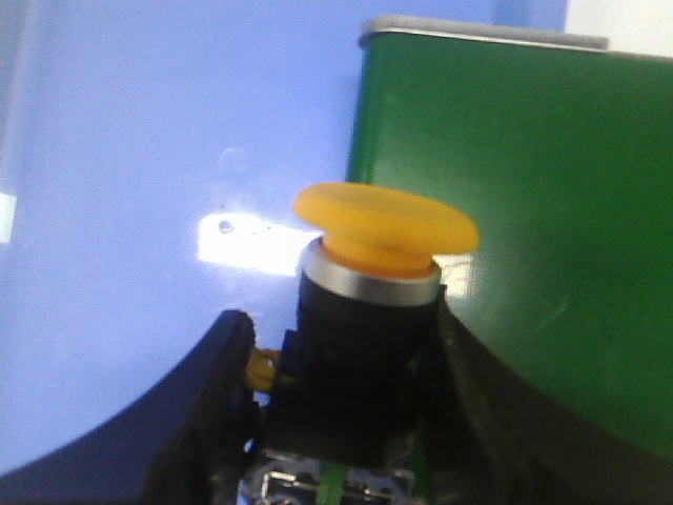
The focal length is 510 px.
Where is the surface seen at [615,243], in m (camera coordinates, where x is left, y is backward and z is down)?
(-0.091, -0.170, 0.005)

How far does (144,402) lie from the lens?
82 millimetres

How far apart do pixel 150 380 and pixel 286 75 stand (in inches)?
6.04

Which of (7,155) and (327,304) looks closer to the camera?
(327,304)

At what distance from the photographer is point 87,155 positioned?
0.798 ft

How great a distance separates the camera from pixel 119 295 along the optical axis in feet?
0.779

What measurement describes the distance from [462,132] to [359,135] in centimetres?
3.5

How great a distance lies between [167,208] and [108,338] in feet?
0.211

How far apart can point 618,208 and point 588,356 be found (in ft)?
0.161

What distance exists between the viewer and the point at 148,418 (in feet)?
0.252

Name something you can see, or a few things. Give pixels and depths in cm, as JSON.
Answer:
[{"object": "green conveyor belt", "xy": [526, 168], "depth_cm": 17.2}, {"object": "button", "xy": [364, 316], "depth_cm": 10.4}]

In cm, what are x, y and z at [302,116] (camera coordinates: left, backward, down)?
(1.6, -24.3, -5.3)

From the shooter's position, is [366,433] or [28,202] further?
[28,202]

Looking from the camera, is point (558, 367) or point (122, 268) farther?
point (122, 268)

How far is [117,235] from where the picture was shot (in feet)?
0.787

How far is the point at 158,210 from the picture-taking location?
24.0 centimetres

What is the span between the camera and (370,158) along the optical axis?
17.5cm

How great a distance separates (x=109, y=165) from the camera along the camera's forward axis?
243mm
